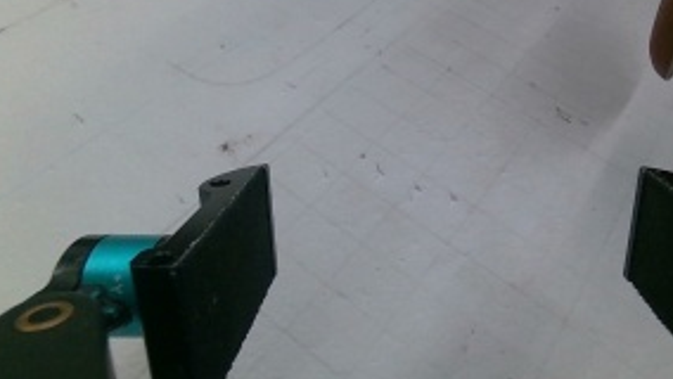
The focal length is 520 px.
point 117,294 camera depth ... 79 mm
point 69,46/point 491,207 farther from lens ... point 69,46
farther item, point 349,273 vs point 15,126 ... point 15,126
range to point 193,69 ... 226 mm
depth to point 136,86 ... 219 mm
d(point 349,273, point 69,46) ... 157 mm
